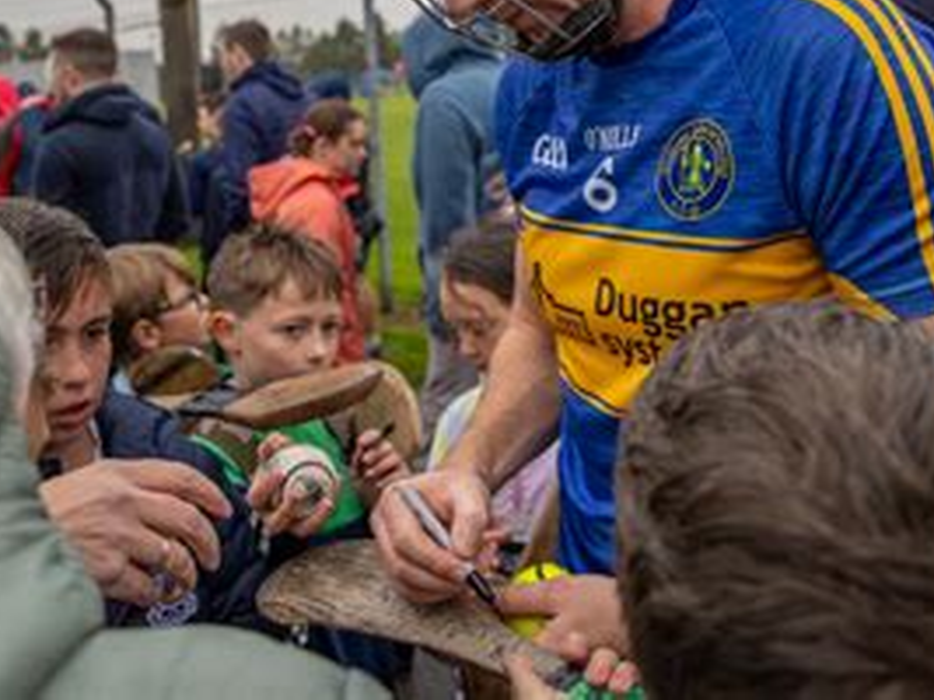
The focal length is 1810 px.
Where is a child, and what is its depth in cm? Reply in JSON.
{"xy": [267, 351], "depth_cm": 254.5}
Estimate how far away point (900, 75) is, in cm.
141.3
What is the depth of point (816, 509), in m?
0.99
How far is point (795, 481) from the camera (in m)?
1.00
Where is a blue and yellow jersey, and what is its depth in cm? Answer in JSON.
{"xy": [736, 187], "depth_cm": 147.0}
